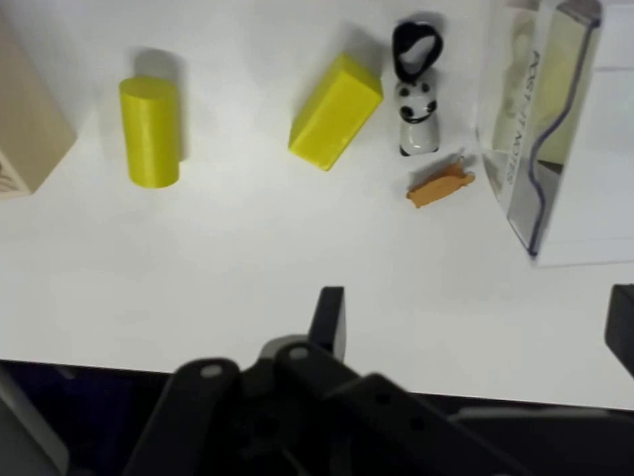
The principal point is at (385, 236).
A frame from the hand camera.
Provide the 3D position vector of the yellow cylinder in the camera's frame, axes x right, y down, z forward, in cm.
-13.4, -8.2, 27.7
